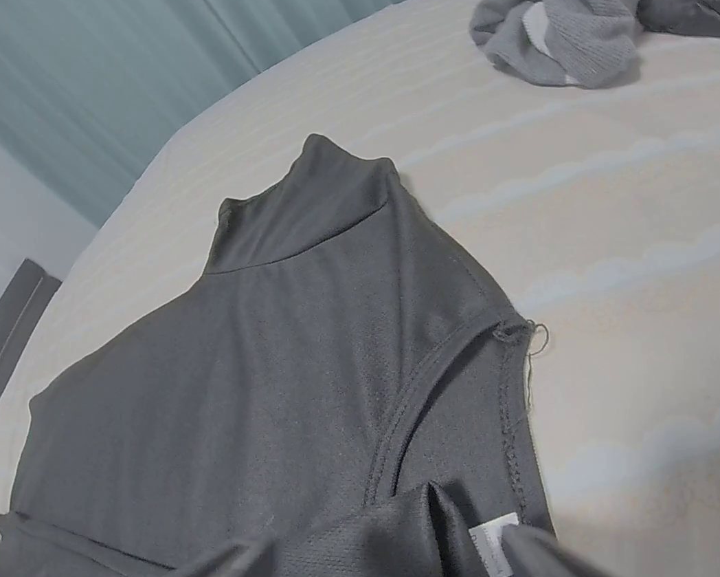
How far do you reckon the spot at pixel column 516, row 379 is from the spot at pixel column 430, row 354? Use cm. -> 3.7 cm
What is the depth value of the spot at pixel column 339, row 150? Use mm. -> 309 mm
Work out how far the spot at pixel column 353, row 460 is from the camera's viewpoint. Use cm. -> 13.6 cm
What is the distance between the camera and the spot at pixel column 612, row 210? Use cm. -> 15.6 cm
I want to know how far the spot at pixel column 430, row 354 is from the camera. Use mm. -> 144 mm
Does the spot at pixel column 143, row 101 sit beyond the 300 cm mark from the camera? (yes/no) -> no
